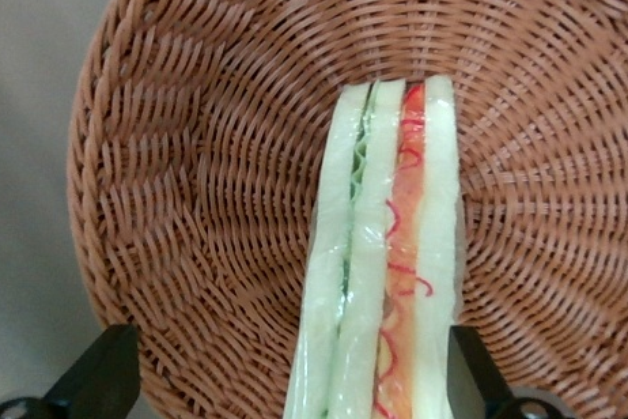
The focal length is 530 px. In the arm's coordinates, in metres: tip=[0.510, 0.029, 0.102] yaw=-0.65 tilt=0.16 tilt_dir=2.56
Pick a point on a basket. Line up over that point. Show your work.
Basket: at (239, 36)
Going straight down, the gripper lands at: (302, 322)
Gap right in the image ≈ -0.046 m
Gap up in the image ≈ 0.097 m
Image right, in the arm's axes = (cos(yaw), sin(yaw)) = (cos(-0.65), sin(-0.65)) = (0.796, -0.605)
Image up, in the arm's axes = (-sin(yaw), cos(yaw)) = (0.605, 0.796)
Move = gap right × image right + gap up × image up = -0.046 × (0.796, -0.605) + 0.097 × (0.605, 0.796) = (0.022, 0.105) m
Goal = tip + move = (0.510, 0.029) + (0.022, 0.105) = (0.532, 0.134) m
Length of the move = √(0.022² + 0.105²) = 0.107 m
Lined up before moving (within 0.02 m)? 0.107 ≥ 0.02, so no
